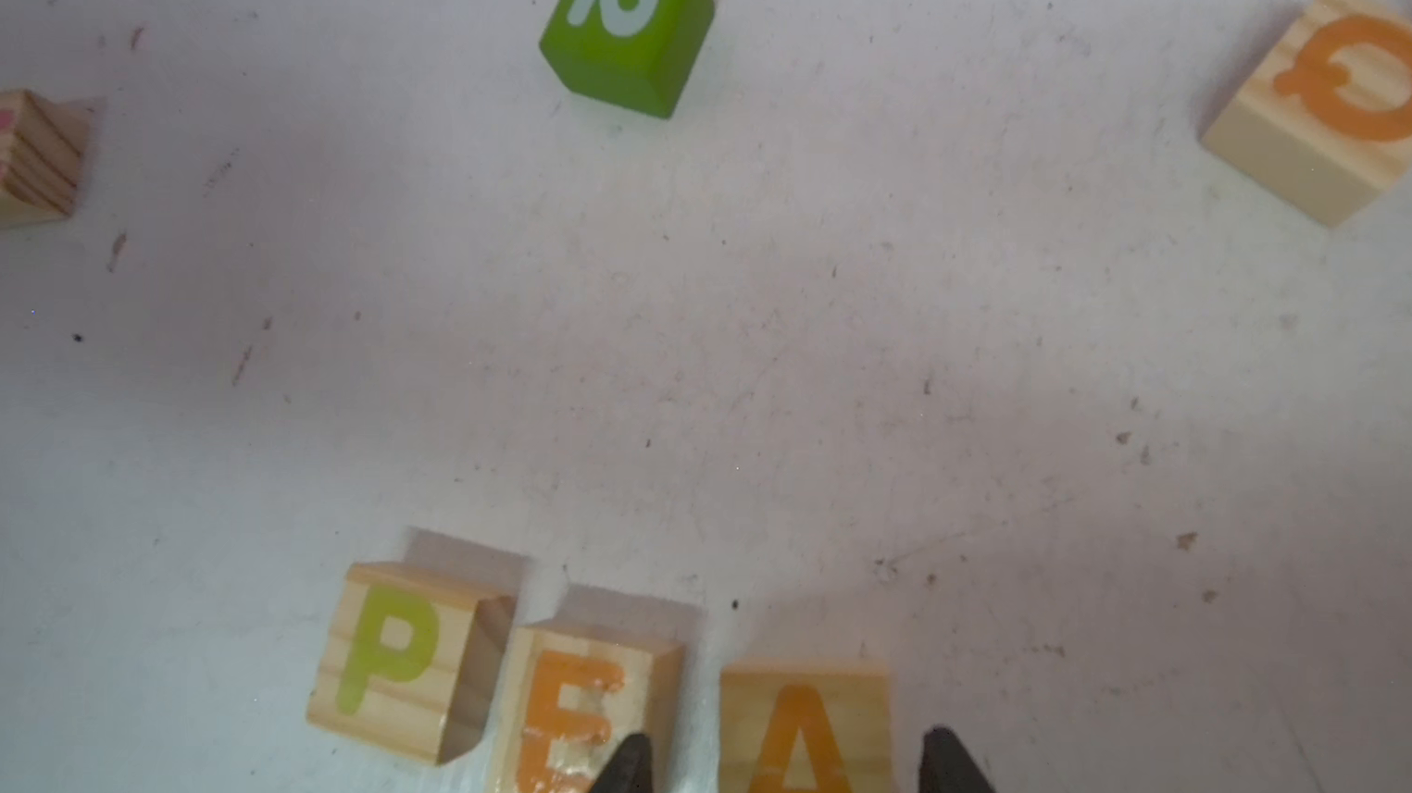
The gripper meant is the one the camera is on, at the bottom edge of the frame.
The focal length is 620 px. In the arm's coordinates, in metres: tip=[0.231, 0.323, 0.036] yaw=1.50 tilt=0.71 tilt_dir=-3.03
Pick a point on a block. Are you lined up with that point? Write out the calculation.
Block: at (1333, 117)
Spot straight below the gripper: (810, 744)
Gap right in the image ≈ 0.097 m
Gap up in the image ≈ 0.104 m
Image right, in the arm's axes = (cos(yaw), sin(yaw)) = (cos(1.50), sin(1.50)) = (0.071, 0.997)
Image up, in the arm's axes = (-sin(yaw), cos(yaw)) = (-0.997, 0.071)
Move = gap right * image right + gap up * image up = 0.097 * (0.071, 0.997) + 0.104 * (-0.997, 0.071) = (-0.097, 0.104) m
Target = tip + move = (0.231, 0.323) + (-0.097, 0.104) = (0.134, 0.427) m
Distance to move = sqrt((-0.097)^2 + 0.104^2) = 0.142 m
Lined up (within 0.02 m)? 0.142 >= 0.02, so no
